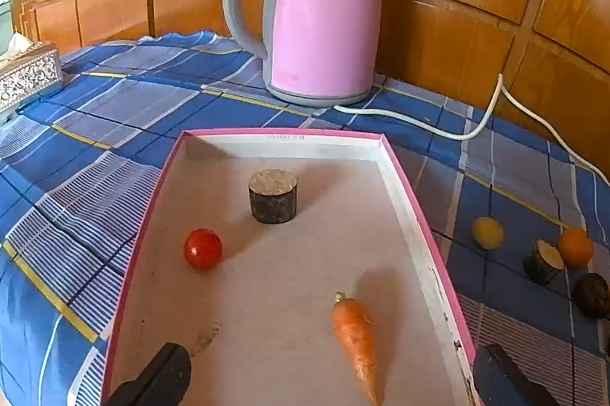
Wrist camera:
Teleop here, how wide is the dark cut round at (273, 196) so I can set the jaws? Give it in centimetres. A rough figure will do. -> 3
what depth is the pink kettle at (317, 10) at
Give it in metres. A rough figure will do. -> 0.30
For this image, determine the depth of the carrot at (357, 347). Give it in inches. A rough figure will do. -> 7
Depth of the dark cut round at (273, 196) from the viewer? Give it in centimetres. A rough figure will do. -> 22
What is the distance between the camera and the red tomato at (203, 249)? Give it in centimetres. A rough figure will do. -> 20
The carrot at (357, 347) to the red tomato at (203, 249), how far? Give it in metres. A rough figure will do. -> 0.11
